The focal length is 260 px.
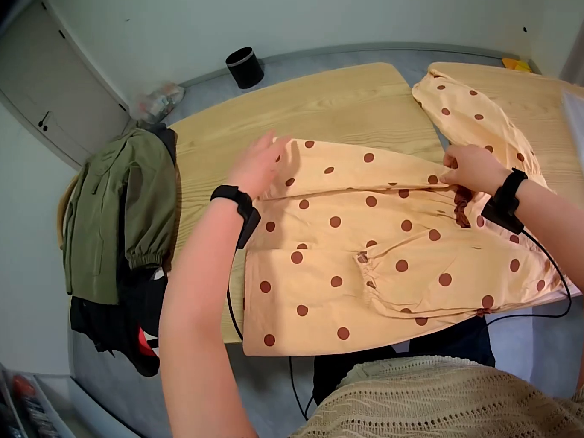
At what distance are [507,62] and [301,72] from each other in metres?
1.646

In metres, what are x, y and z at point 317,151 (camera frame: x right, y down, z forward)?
(0.045, -0.123, 0.468)

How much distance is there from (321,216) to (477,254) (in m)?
0.248

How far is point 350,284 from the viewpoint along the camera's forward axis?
37.3cm

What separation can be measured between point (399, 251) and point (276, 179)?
257 mm

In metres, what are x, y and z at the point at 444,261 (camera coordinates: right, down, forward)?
(0.203, 0.058, 0.310)

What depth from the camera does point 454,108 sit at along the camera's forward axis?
0.407m

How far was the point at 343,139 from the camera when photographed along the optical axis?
1.575 feet

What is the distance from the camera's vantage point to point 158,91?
5.992ft

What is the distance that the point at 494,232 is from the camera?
1.033 feet

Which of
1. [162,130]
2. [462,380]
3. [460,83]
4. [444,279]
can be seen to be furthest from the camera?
[162,130]

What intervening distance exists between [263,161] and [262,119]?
21.2 cm

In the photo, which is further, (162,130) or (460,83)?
(162,130)

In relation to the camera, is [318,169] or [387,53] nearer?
[318,169]

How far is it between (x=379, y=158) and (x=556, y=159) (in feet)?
1.269

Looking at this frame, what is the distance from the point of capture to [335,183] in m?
0.430

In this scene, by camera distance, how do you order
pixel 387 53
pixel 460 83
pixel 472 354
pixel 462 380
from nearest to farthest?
1. pixel 462 380
2. pixel 472 354
3. pixel 460 83
4. pixel 387 53

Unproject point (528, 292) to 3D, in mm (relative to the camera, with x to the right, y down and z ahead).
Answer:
(333, 109, 253)

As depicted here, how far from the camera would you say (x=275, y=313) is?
398mm

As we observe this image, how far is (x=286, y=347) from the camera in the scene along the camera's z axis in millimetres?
371

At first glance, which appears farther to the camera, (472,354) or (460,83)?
(460,83)

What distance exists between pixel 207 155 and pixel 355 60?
1.712 meters

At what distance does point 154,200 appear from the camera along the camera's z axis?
51.1 centimetres
